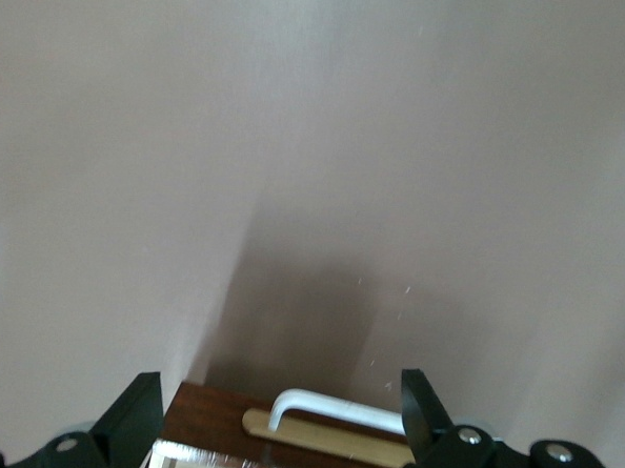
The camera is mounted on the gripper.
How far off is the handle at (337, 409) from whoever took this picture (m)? 0.315 meters
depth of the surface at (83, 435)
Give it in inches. 4.2 inches
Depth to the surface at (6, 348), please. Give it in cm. 44.7 centimeters
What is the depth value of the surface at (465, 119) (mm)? 417 millimeters
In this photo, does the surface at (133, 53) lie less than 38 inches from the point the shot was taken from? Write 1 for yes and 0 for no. 1
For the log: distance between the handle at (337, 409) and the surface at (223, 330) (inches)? 7.4 inches
